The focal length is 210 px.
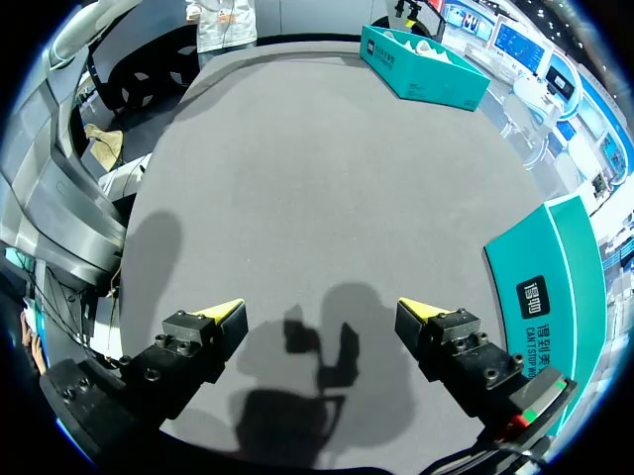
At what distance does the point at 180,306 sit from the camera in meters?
0.22

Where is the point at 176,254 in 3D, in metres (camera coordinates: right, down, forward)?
(-0.211, 0.040, 0.253)

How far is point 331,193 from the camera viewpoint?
301mm

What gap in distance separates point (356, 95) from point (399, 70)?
14.3 centimetres

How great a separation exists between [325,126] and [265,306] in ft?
1.08

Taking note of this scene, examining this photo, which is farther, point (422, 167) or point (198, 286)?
point (422, 167)

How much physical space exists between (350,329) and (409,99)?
0.55 metres

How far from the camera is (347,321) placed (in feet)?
0.74

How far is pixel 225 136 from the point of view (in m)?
0.36

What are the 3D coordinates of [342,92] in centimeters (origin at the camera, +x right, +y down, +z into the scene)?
(5.2, -33.2, 43.7)

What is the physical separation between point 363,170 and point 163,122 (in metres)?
2.29

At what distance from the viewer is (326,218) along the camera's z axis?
0.930ft

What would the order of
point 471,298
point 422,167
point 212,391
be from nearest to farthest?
point 212,391
point 471,298
point 422,167

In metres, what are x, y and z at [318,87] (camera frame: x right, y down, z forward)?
(-0.007, -0.354, 0.446)

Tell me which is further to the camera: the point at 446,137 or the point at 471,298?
the point at 446,137

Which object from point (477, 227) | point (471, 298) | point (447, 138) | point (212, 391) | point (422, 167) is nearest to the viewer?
point (212, 391)

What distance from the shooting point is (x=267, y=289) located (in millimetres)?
240

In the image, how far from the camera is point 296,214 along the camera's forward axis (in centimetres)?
28.6

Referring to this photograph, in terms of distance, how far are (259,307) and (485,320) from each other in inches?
12.63

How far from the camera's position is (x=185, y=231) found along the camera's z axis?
269 mm

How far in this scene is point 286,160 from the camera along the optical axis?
328 mm

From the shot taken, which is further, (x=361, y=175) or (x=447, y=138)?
(x=447, y=138)

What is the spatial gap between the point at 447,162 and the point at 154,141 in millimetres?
2262
